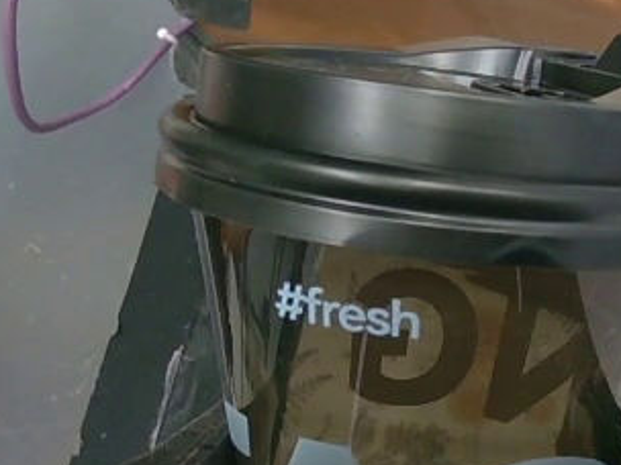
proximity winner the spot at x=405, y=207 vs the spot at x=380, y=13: The spot at x=405, y=207.
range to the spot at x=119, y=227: 59.2 cm.
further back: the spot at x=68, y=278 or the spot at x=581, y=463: The spot at x=68, y=278.
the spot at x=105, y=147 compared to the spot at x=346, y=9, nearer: The spot at x=346, y=9.
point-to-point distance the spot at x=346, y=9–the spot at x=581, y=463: 17.9 cm.
